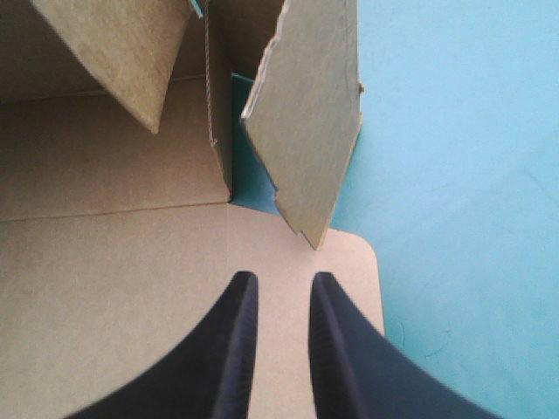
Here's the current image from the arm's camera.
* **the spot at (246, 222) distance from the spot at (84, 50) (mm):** 176
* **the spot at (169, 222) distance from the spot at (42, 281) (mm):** 101
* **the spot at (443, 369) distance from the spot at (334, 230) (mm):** 103
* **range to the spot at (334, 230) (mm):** 283
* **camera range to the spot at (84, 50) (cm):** 13.5
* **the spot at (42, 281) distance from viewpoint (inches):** 12.2
